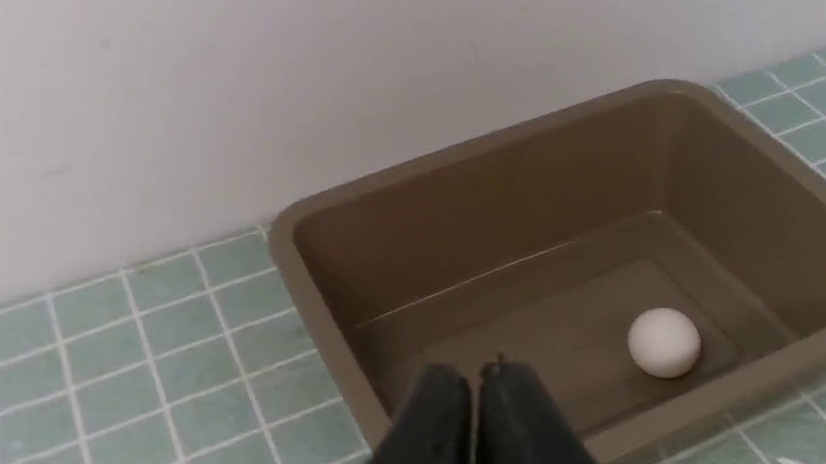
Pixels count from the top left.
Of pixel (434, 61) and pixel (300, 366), pixel (300, 366) is lower.
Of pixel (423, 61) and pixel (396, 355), pixel (423, 61) is higher.
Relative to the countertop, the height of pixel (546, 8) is 0.113 m.
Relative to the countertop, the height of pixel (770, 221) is 0.057 m.
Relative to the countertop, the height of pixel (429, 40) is 0.112 m.
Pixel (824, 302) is 0.038 m above the countertop.
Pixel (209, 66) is 0.133 m above the countertop.
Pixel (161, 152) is 0.081 m above the countertop.
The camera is 0.446 m above the countertop.
